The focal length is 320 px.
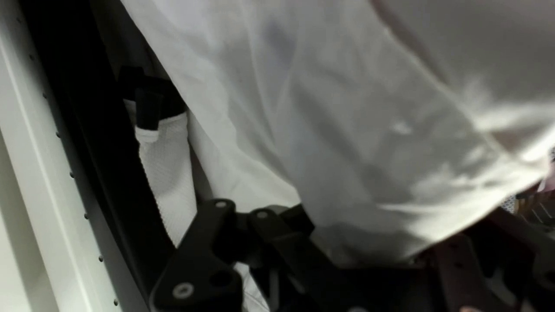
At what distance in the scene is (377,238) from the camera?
0.11 metres

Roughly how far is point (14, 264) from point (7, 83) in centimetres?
11.7

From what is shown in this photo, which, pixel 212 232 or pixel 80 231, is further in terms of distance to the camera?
pixel 80 231

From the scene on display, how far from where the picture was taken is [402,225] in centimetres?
10.3

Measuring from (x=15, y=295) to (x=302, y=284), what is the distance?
213mm

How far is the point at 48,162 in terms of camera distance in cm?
21.1

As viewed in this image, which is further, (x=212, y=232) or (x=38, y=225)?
(x=38, y=225)

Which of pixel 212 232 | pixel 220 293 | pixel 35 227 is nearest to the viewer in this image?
pixel 220 293

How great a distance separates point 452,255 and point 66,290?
0.21 meters

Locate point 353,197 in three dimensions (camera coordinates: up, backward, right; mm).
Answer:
(-13, -108, 25)

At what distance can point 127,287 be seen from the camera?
22.6 centimetres

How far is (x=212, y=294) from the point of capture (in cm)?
8.5

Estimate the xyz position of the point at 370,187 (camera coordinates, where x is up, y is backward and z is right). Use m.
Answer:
(-0.010, -0.103, 0.030)

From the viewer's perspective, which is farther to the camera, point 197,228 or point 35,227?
point 35,227

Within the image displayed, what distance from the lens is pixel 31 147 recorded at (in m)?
0.20

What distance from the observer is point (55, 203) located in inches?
7.92

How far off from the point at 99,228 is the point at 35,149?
6.7cm

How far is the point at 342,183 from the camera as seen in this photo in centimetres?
11.0

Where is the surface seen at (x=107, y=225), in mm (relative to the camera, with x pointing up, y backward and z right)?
(-49, -231, -124)

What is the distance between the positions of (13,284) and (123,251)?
0.209 ft

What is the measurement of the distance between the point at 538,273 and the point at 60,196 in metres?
0.25

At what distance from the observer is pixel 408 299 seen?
8.3 cm

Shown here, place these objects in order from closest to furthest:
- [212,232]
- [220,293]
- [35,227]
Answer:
[220,293] → [212,232] → [35,227]
